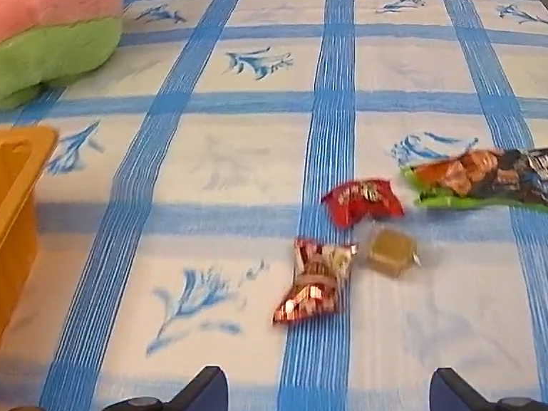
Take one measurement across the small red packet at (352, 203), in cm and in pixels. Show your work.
Physical size ≈ 3.7 cm
Endpoints: (327, 209), (394, 194)
Size in pixels = √((394 − 327)² + (209 − 194)²) = 69 px
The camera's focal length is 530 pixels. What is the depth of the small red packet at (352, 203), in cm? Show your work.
Distance from the camera = focal length × physical size / size in pixels = 530 × 3.7 / 69 = 28.4 cm
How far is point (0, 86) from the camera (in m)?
0.331
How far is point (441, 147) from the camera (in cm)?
31.9
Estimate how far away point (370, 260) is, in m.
0.261
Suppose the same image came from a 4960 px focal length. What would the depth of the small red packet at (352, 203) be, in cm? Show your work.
Distance from the camera = focal length × physical size / size in pixels = 4960 × 3.7 / 69 = 266.0 cm
